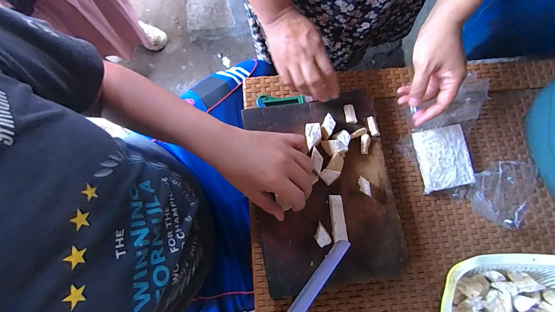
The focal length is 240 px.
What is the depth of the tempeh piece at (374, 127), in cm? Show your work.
Opposite edges: (369, 116), (376, 136)
Actual span ~ 3.6 cm
Span in pixels = sqrt((376 - 369)**2 + (136 - 116)**2) = 21 px
Depth = focal length * actual span / span in pixels = 240 * 3.6 / 21 = 41.1 cm
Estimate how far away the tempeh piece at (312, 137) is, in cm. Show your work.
Opposite edges: (308, 123), (311, 150)
Actual span ~ 4.5 cm
Span in pixels = sqrt((311 - 308)**2 + (150 - 123)**2) = 27 px
Depth = focal length * actual span / span in pixels = 240 * 4.5 / 27 = 40.0 cm
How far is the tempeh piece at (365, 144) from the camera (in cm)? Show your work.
Opposite edges: (365, 133), (365, 154)
Actual span ~ 3.5 cm
Span in pixels = 154 - 133 = 21 px
Depth = focal length * actual span / span in pixels = 240 * 3.5 / 21 = 40.0 cm
